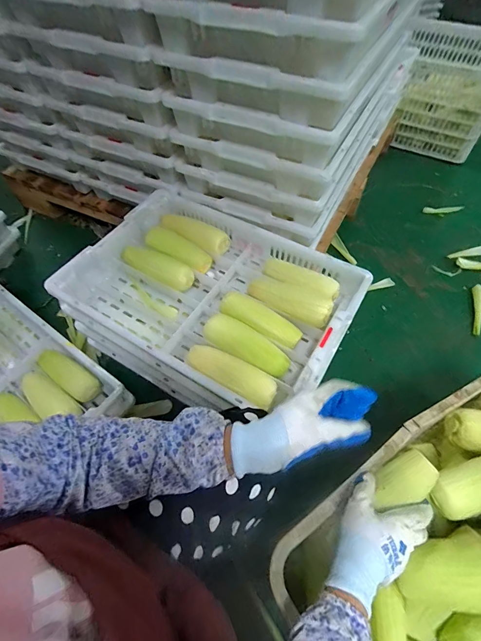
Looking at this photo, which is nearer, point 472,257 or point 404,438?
point 404,438

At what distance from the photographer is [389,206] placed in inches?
52.05

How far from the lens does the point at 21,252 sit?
3.881 ft

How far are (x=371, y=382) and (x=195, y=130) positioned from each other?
0.773 m

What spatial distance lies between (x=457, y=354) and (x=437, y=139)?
1.093 meters

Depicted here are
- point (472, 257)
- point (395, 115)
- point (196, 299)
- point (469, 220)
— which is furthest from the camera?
point (395, 115)

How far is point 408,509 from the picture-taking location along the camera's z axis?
0.414 metres

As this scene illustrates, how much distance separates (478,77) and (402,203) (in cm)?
52.3

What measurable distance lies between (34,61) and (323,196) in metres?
0.710

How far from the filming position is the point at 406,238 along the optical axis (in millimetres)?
1224

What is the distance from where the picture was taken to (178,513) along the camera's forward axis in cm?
37.8

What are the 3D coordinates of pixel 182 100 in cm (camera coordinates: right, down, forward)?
(-12.3, -46.3, 68.1)

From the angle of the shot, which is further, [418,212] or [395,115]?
[395,115]

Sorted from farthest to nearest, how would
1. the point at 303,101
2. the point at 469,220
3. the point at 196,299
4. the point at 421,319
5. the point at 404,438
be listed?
1. the point at 469,220
2. the point at 421,319
3. the point at 196,299
4. the point at 303,101
5. the point at 404,438

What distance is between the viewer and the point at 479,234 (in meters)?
1.220

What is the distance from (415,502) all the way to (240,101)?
0.756 metres

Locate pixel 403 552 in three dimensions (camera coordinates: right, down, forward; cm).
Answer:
(19.4, 27.6, 38.5)

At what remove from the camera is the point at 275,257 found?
80.8cm

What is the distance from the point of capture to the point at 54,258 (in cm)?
118.4

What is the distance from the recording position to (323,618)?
1.080ft

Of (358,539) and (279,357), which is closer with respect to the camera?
(358,539)

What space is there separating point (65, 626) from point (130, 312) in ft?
1.948

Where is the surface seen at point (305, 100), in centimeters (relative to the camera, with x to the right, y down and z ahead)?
(12.1, -41.1, 60.2)
